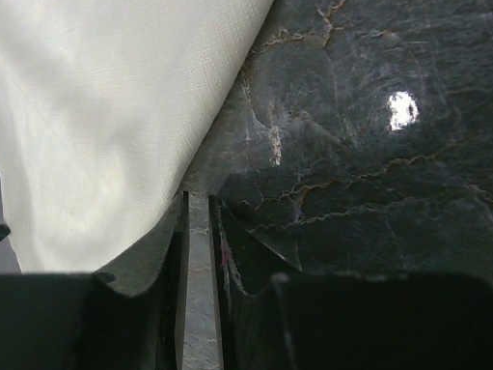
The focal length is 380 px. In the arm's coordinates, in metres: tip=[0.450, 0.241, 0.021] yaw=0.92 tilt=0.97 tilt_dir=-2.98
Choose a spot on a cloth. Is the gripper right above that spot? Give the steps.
Cloth: pixel (113, 28)
Spot straight below the gripper: (214, 199)
Offset right in the image ~ -0.055 m
Offset up in the image ~ 0.069 m
Image right, in the arm's axes = (cos(yaw), sin(yaw)) = (cos(0.92), sin(0.92)) = (0.606, 0.796)
Image up, in the arm's axes = (-sin(yaw), cos(yaw)) = (-0.796, 0.606)
Move = offset right * image right + offset up * image up = -0.055 * (0.606, 0.796) + 0.069 * (-0.796, 0.606) = (-0.088, -0.002) m
Goal = tip + move = (0.450, 0.241) + (-0.088, -0.002) = (0.362, 0.239) m
Distance to move = sqrt((-0.088)**2 + (-0.002)**2) = 0.088 m
Lined up (within 0.02 m)? 0.088 >= 0.02, so no
